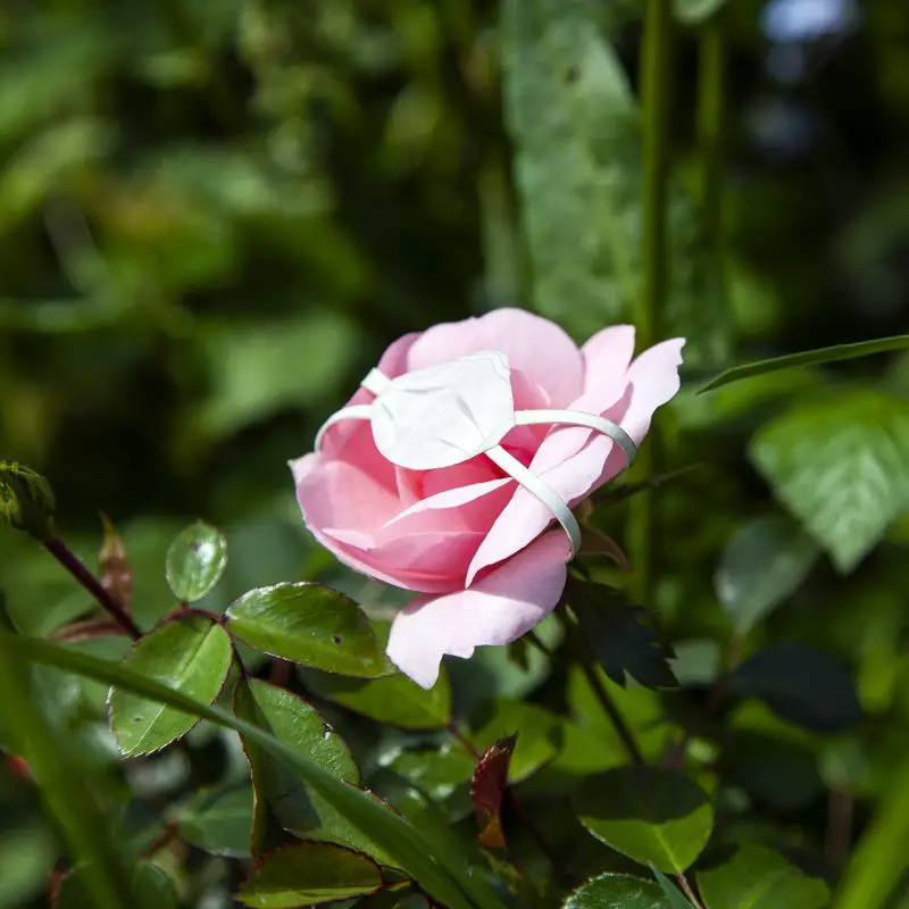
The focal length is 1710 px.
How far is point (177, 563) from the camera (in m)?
0.40
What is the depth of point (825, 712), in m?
0.44
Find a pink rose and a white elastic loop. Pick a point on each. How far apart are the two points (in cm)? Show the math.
Pink rose: pixel (475, 497), depth ≈ 34.9 cm
White elastic loop: pixel (581, 422), depth ≈ 35.4 cm
Gap in the image plane ≈ 2.7 cm
Depth gap = 35.4 − 34.9 = 0.5 cm
Straight-line distance = √(gap in the image plane² + depth gap²) = √(2.7² + 0.5²) = 2.7 cm
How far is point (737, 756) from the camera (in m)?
0.46
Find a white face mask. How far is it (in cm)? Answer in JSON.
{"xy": [464, 422], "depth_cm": 35.7}
